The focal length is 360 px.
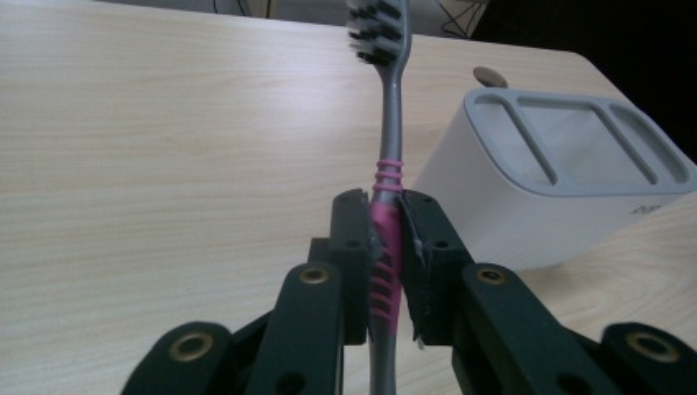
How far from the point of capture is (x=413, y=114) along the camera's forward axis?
0.361 m

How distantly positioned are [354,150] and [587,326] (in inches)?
8.98

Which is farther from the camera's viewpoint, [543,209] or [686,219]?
[686,219]

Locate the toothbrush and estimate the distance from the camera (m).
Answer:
(388,165), 0.105 m

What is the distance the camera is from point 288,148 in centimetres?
28.9

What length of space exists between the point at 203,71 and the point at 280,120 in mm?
85

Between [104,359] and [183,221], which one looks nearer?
[104,359]

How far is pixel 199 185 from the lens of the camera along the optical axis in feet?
0.815

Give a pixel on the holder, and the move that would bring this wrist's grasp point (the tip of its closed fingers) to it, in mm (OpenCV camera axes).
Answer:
[543,204], offset (86, -4, 61)

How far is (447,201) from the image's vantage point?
0.211m

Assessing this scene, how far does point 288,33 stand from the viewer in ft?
1.261

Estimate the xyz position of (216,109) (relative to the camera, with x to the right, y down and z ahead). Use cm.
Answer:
(-10.9, -7.3, 29.3)

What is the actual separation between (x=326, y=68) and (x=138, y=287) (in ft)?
0.869

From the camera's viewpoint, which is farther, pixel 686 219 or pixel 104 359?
pixel 686 219

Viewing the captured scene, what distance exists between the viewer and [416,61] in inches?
16.64

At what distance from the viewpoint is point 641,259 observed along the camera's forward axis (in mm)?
328

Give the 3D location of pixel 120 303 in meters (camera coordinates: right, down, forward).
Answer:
(-0.125, 0.058, 0.194)

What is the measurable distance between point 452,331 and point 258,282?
0.535 feet

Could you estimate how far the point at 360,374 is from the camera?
0.207 metres
